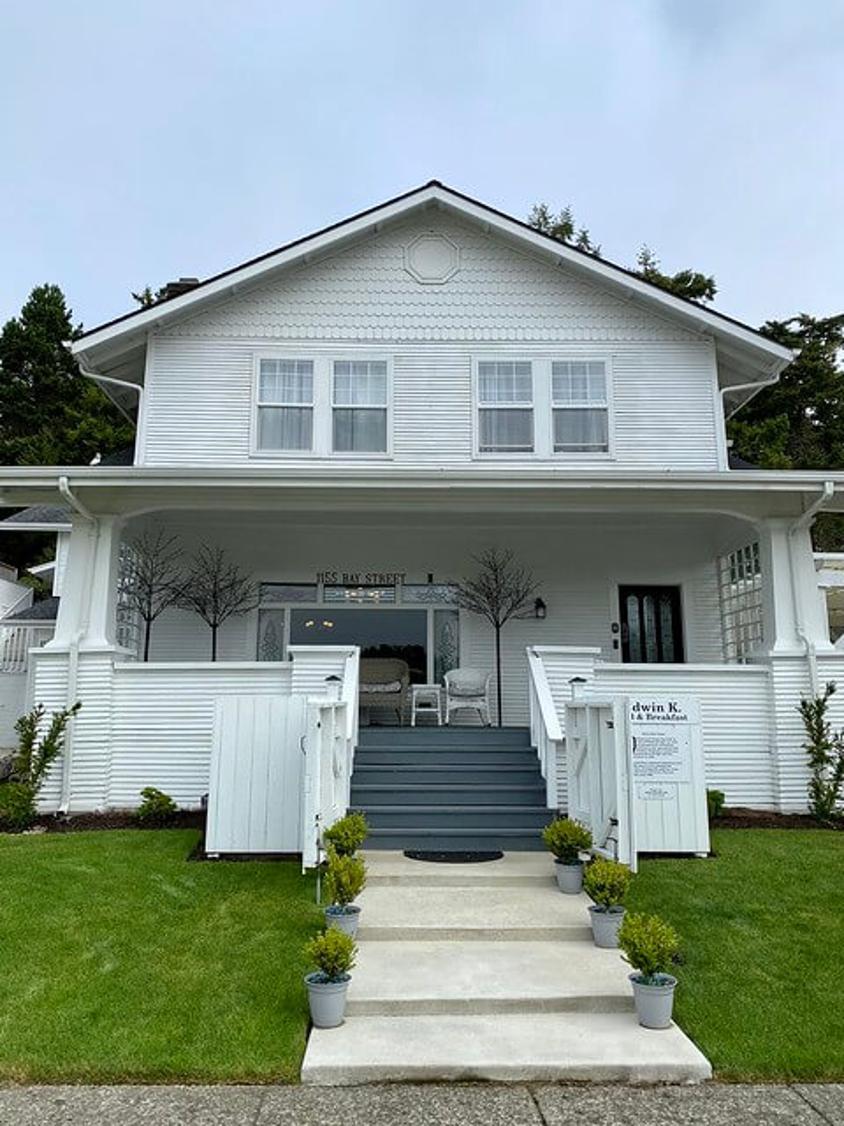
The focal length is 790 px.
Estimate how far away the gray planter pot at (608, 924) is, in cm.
493.8
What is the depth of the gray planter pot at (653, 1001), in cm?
391.4
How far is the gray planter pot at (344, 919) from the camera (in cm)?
484.0
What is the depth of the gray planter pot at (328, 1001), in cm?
388.5
